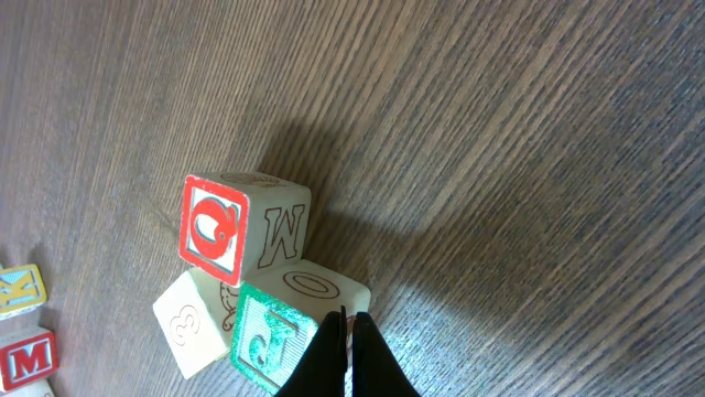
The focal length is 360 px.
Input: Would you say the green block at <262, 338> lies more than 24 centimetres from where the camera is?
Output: no
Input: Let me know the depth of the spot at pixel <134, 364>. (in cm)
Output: I'd say 20.1 centimetres.
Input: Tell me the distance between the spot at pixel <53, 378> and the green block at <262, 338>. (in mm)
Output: Approximately 272 millimetres.
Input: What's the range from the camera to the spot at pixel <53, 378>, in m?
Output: Looks like 0.263 metres.
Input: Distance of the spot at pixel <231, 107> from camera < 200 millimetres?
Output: yes
